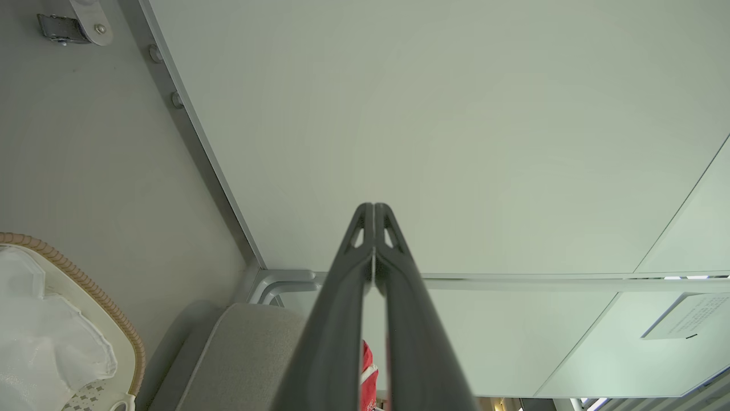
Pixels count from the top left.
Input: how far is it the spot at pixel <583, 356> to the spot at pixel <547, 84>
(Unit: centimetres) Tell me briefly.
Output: ~124.0 cm
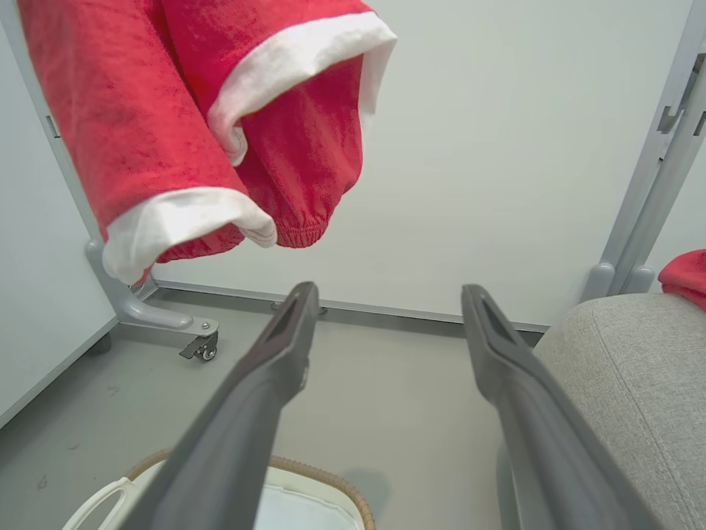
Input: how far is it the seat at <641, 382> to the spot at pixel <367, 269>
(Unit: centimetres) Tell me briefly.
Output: ~52.4 cm
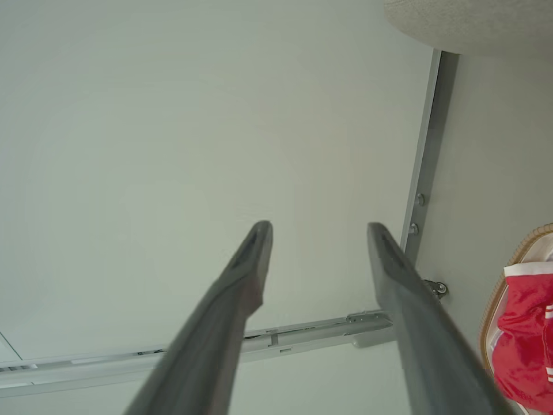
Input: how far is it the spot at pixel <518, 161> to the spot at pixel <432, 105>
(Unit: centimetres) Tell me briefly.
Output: ~27.6 cm
